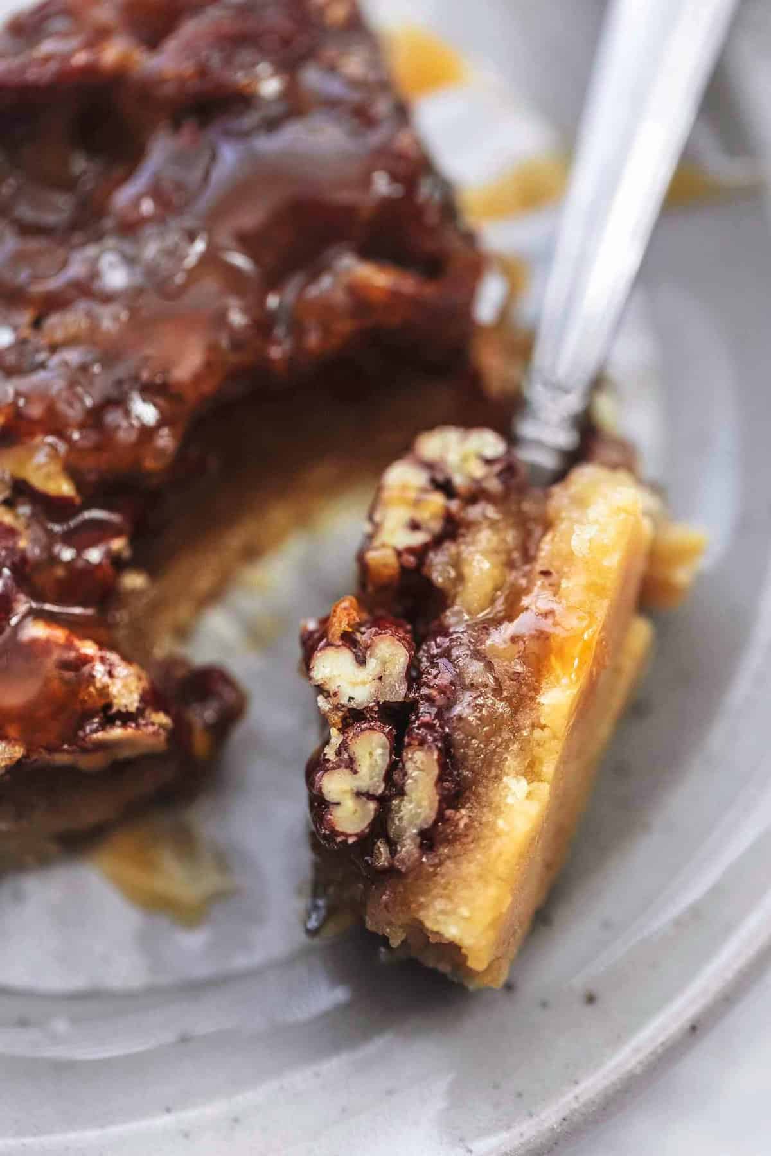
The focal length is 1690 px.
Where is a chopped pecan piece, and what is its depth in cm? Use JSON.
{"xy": [351, 780], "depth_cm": 13.6}
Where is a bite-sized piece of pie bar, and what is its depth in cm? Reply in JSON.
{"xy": [474, 690], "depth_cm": 13.9}
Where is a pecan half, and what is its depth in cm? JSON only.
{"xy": [428, 499], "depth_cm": 14.9}
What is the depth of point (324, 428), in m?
0.179
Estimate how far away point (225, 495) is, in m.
0.175
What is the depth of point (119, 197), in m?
0.163
